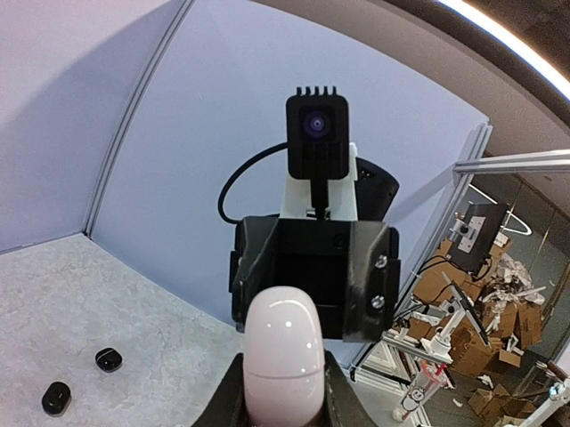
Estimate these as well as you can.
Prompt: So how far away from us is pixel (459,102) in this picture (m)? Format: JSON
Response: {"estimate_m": 0.771}

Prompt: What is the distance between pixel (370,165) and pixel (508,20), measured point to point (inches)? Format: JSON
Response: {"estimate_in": 107.0}

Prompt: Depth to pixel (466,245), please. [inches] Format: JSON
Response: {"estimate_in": 30.7}

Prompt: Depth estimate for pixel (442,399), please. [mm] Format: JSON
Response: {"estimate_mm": 2274}

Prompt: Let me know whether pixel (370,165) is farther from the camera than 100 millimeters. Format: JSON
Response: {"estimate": true}

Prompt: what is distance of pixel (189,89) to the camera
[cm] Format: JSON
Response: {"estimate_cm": 86.8}

